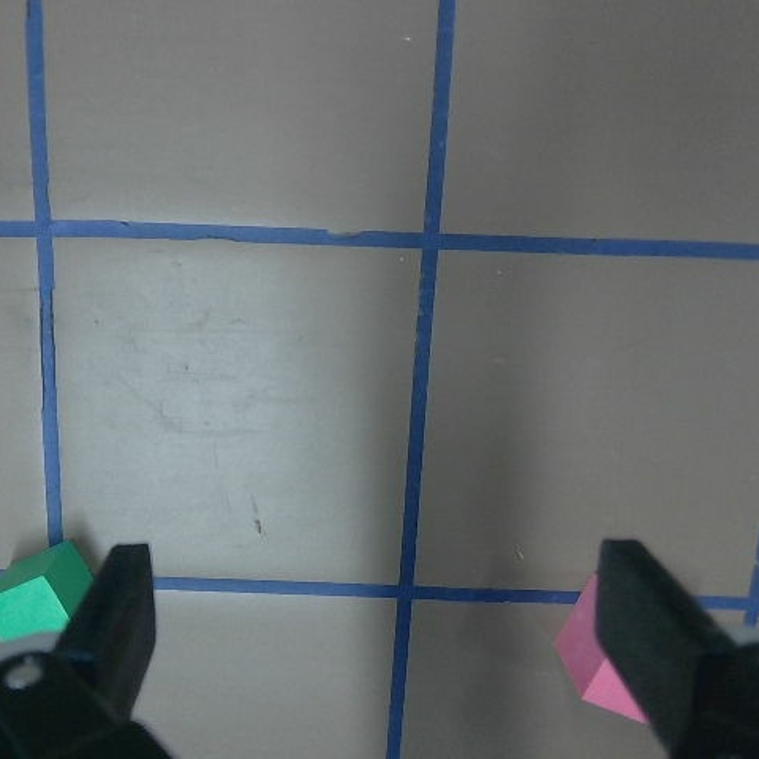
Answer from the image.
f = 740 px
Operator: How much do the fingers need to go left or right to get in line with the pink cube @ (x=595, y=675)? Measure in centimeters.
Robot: Centering the tool tip on the pink cube @ (x=595, y=675) calls for a sideways translation of 15.2 cm right.
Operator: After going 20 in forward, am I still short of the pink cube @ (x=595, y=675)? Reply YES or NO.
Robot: NO.
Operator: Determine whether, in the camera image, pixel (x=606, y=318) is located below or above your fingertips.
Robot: Pixel (x=606, y=318) appears above the fingertips in the camera image.
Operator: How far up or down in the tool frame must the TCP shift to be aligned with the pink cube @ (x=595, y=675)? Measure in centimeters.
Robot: The up/down offset of the pink cube @ (x=595, y=675) from the tool axis, in the gripper frame, is 20.4 cm down.
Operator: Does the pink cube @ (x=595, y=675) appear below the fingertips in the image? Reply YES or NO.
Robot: YES.
